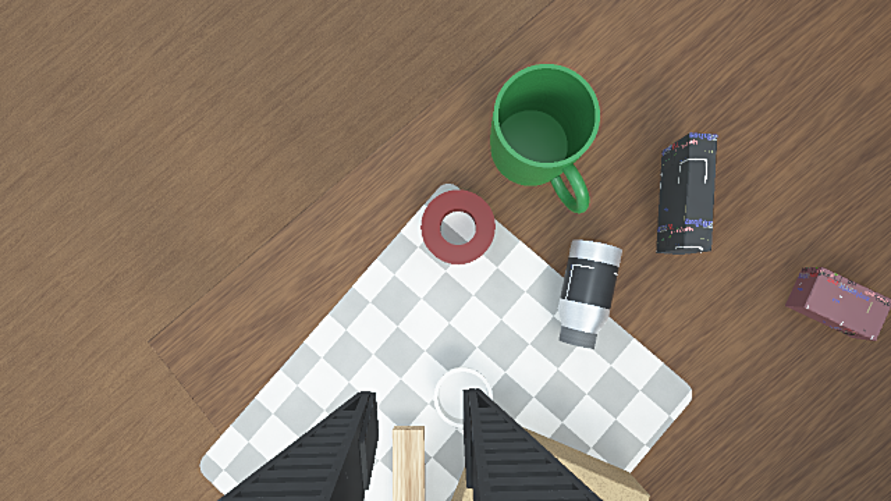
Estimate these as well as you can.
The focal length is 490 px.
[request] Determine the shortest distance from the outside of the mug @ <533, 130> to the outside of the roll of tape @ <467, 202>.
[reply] 1.2 inches
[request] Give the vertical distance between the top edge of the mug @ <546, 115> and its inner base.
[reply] 3.3 inches
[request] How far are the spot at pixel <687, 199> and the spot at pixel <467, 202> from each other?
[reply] 7.0 inches
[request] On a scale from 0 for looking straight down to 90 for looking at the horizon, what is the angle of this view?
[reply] 4°
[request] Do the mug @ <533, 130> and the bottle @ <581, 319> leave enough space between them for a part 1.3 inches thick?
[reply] No
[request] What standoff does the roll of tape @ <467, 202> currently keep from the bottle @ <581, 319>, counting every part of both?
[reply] 2.6 inches
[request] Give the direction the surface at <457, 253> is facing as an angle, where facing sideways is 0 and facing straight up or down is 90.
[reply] 90°
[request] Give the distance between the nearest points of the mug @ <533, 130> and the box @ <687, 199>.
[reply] 3.0 inches
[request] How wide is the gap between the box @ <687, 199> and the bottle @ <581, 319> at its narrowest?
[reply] 1.5 inches
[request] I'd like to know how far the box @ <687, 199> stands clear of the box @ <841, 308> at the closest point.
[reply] 4.0 inches
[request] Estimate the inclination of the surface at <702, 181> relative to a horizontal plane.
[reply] 0°
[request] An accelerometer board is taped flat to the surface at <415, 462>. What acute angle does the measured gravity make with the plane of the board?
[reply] 89°
